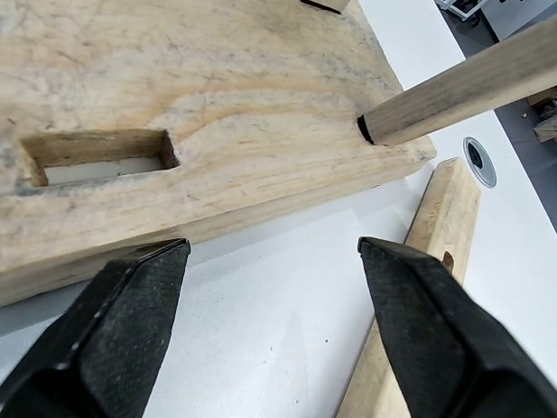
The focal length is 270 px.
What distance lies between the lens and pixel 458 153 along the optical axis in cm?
26.3

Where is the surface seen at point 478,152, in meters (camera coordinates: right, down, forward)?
(0.206, -0.058, 0.289)

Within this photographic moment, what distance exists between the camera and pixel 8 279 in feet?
0.197

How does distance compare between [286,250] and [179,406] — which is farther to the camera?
[286,250]

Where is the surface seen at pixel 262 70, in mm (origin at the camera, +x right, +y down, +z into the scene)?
(-7, -58, 120)

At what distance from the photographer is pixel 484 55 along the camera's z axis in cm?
10.9

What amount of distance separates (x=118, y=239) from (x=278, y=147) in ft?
0.214

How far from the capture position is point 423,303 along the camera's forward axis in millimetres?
60

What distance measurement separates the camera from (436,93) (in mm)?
121

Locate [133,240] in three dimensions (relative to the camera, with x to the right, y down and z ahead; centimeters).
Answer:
(-3.9, 0.9, 7.3)

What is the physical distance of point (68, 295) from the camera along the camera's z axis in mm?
84

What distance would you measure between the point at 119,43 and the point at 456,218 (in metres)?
0.202

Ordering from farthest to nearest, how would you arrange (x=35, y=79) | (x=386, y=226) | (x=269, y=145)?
(x=386, y=226) > (x=269, y=145) > (x=35, y=79)

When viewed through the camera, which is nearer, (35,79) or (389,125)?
(35,79)

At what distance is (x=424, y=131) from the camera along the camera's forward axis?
13.3 cm

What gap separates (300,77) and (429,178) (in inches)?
5.79

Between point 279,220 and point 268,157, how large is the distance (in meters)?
0.039

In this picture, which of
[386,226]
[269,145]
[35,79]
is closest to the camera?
[35,79]

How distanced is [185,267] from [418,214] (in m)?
0.160

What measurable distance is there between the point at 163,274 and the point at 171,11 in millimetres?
96

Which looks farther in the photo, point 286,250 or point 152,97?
point 286,250

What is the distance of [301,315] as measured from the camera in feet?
0.397

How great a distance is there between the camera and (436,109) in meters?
0.121
